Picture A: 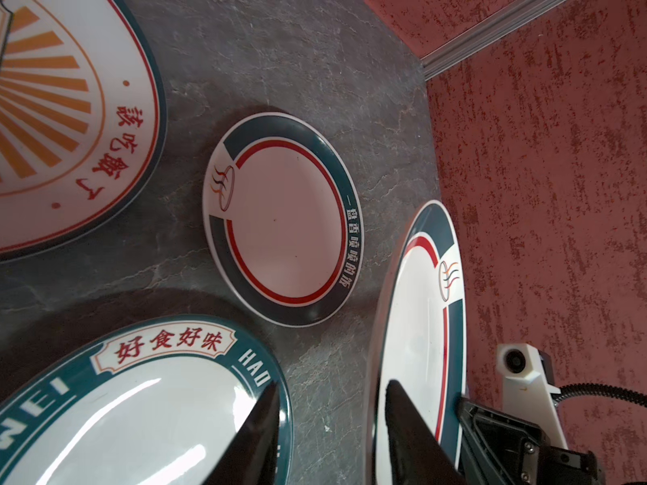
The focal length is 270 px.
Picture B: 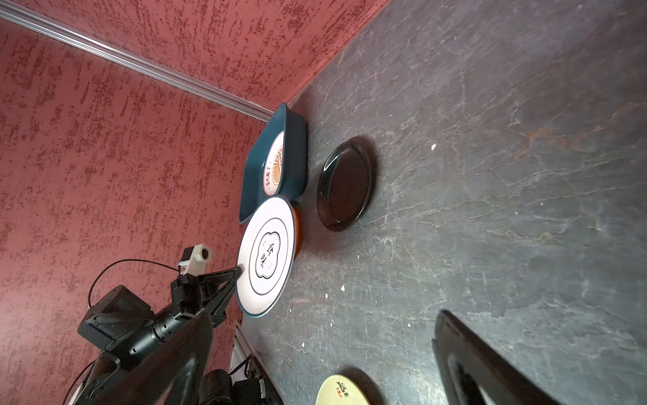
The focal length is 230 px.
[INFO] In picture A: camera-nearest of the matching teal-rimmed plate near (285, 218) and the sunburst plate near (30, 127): the sunburst plate
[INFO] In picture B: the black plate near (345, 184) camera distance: 0.410 m
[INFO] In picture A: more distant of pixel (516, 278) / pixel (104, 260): pixel (516, 278)
